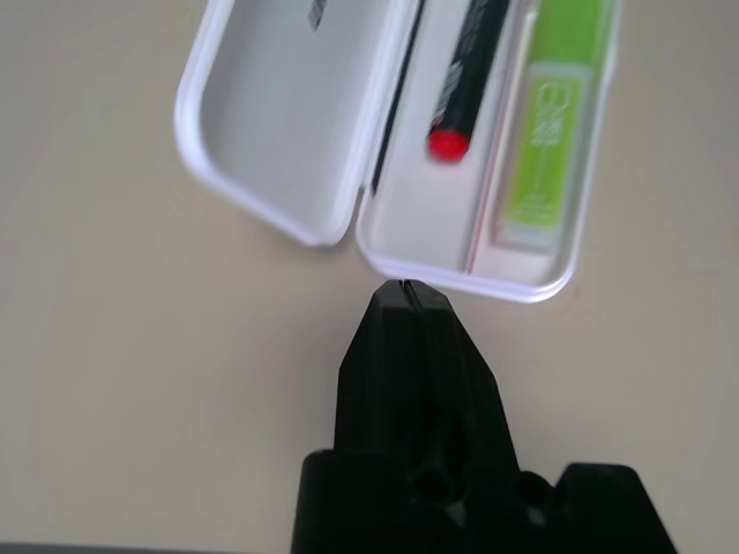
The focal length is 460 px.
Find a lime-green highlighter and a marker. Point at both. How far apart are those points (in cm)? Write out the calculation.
Lime-green highlighter: pixel (552, 124), depth ≈ 18.1 cm
Marker: pixel (455, 118), depth ≈ 18.9 cm
Gap across the image ≈ 3.8 cm
Depth gap = 18.9 - 18.1 = 0.8 cm
Distance = √(gap across the image² + depth gap²) = √(3.8² + 0.8²) = 3.9 cm
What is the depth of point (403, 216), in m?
0.196
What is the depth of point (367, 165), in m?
0.198
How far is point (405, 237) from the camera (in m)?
0.193
